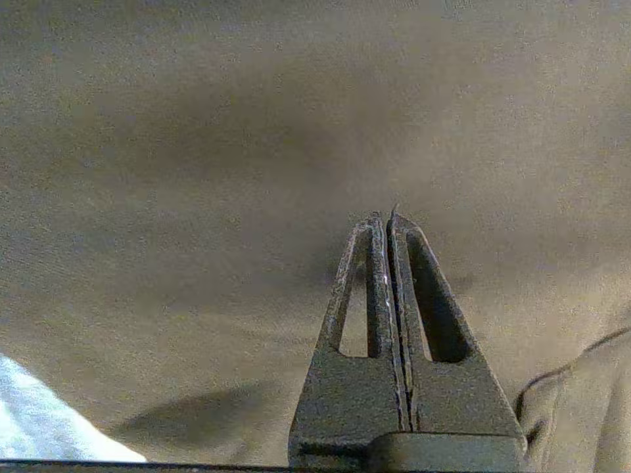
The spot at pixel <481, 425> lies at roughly 2.7 in from the camera.
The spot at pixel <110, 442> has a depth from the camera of 4.9 in.
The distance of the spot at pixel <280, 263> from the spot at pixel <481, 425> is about 3.0 in.
